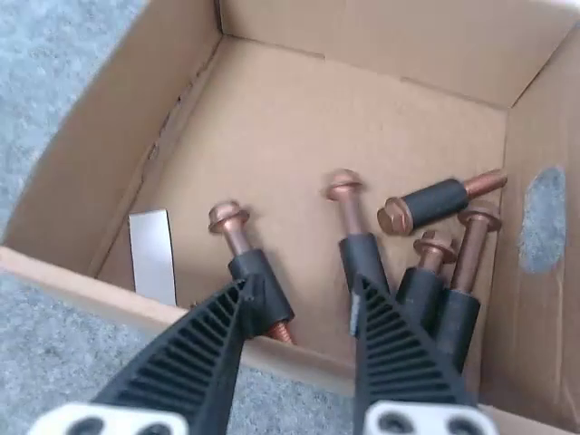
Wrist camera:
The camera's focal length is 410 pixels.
- Could you tell me the width of the bolt at (x=436, y=248)?
- 2.0 cm
- Estimate the distance between the camera and the bolt at (x=436, y=248).
- 19.9 cm
- Tell me the distance from the camera to the box at (x=240, y=99).
- 24.4 cm
